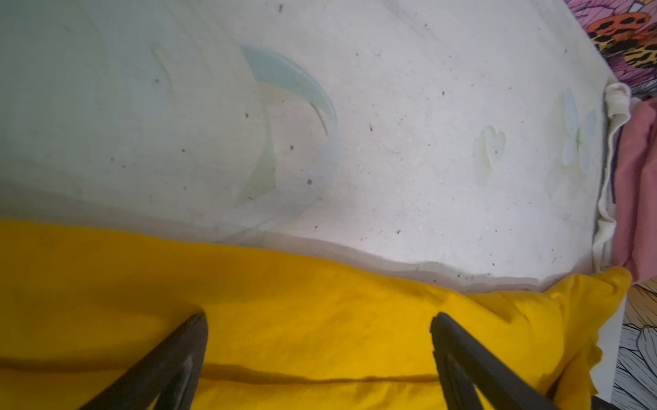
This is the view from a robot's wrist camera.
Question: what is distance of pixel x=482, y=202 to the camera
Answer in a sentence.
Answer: I'd say 19.8 centimeters.

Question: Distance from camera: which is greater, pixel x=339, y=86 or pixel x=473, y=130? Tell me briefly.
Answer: Pixel x=473, y=130, by depth.

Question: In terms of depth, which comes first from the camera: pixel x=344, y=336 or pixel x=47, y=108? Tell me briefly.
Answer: Going with pixel x=47, y=108.

